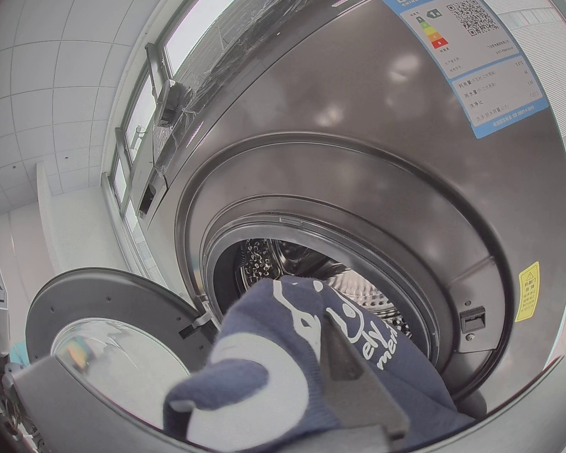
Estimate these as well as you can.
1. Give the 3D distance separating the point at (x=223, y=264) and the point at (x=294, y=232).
around 15.7 cm
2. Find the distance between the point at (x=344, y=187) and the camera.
around 12.0 cm
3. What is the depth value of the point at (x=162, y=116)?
around 17.4 cm
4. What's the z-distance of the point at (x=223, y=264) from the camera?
around 26.5 cm
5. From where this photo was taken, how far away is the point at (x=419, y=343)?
around 12.3 cm
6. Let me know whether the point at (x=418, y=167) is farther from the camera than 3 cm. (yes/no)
yes
